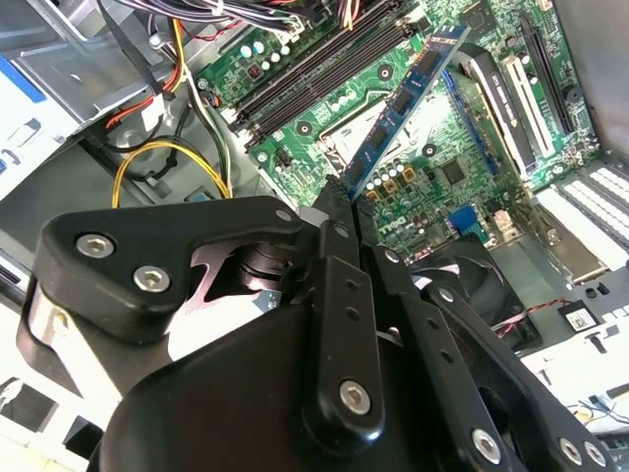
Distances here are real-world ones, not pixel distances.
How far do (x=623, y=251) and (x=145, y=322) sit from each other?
301mm

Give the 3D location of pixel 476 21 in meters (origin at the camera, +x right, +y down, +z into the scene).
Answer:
(0.115, -0.150, 0.271)

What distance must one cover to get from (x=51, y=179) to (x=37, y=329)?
0.762 feet

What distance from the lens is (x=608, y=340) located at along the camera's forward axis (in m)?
0.222

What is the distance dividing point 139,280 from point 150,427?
0.093 ft

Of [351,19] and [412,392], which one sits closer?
[412,392]

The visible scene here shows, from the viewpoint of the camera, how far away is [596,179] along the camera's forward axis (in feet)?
1.029

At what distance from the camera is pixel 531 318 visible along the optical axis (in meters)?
0.249

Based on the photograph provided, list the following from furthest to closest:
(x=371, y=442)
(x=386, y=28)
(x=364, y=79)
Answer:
1. (x=364, y=79)
2. (x=386, y=28)
3. (x=371, y=442)

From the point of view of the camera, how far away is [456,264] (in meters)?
0.300

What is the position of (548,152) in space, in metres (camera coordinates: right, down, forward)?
(0.195, -0.067, 0.319)

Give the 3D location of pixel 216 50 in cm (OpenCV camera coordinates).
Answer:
(-7.2, -13.7, 29.0)

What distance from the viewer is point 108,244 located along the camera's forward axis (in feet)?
0.252

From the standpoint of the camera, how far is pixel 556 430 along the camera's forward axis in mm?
78

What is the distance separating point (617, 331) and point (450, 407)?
0.698ft

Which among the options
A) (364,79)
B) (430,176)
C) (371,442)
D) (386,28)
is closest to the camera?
(371,442)

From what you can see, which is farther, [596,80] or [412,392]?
[596,80]

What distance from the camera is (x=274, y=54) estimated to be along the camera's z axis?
0.902ft

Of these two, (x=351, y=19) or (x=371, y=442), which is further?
(x=351, y=19)

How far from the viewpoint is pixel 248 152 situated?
336 millimetres

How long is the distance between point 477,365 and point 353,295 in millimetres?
39

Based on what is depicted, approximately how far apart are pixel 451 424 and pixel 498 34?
293 millimetres

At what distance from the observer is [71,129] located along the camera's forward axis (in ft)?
0.556
